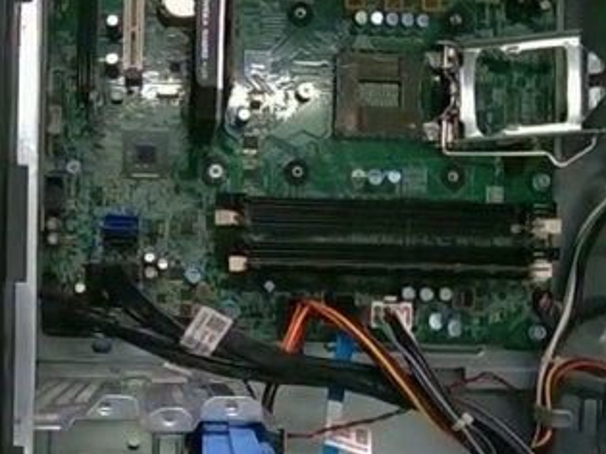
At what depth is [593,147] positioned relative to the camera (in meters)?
0.383

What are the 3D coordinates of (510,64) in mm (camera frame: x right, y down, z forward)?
(98, -77, 397)

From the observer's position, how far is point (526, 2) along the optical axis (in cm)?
40.2

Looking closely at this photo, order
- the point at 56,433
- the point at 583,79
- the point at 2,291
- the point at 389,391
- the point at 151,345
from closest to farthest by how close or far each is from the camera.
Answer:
the point at 2,291 < the point at 151,345 < the point at 389,391 < the point at 56,433 < the point at 583,79

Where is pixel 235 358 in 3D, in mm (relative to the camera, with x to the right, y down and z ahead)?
(-26, 51, 292)

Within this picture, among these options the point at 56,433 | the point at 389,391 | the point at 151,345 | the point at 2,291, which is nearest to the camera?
the point at 2,291

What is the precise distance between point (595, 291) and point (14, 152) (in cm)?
30.5

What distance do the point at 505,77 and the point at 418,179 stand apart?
65 mm

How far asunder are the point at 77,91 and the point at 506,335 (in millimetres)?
236

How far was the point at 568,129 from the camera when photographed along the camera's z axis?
0.376 metres

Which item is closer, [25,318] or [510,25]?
[25,318]

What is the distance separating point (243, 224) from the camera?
1.155 ft

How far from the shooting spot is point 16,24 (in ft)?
0.670

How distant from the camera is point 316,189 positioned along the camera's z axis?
0.373 m

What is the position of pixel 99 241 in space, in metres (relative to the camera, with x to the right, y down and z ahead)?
(-0.095, 0.006, 0.349)

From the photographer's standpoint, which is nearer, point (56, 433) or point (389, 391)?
point (389, 391)

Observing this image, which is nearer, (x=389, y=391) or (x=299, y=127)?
(x=389, y=391)

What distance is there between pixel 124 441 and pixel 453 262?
17.8 cm

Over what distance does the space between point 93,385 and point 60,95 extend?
0.140m

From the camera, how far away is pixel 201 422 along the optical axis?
214 millimetres

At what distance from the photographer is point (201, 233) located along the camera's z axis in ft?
1.181

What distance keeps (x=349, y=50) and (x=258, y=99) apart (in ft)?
0.159

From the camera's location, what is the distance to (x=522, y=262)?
14.85 inches
